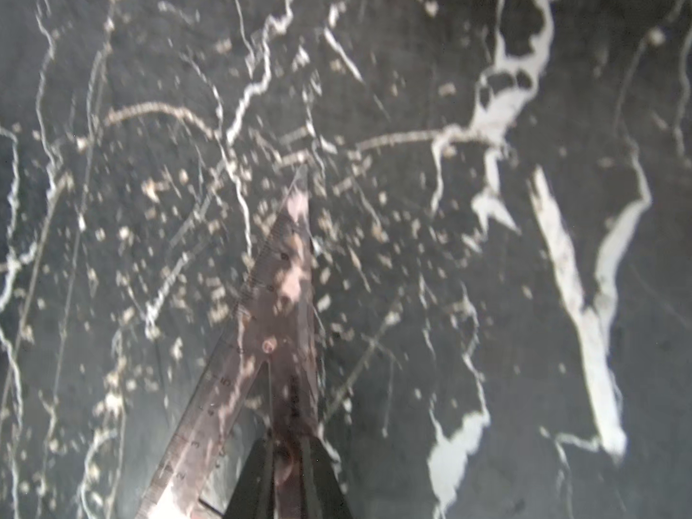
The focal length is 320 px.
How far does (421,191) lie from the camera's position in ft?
0.34

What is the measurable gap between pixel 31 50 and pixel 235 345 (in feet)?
0.36

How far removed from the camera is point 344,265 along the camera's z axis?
99 mm

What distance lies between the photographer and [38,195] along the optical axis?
3.44 inches

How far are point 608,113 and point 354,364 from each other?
0.10 m

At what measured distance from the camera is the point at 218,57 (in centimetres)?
9.5

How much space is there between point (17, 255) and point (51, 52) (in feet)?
0.20

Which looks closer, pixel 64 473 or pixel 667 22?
pixel 64 473

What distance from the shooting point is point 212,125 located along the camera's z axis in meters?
0.10

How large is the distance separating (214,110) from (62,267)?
0.220ft

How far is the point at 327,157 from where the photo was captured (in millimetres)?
99

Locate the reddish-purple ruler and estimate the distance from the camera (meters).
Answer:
(281, 303), 0.097 meters

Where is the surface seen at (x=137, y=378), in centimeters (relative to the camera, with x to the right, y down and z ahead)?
(-6.6, 3.5, 9.1)

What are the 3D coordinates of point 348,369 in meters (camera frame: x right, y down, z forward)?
(0.000, 0.032, 0.099)

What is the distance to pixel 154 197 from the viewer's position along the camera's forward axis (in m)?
0.09

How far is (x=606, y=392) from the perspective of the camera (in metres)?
0.11
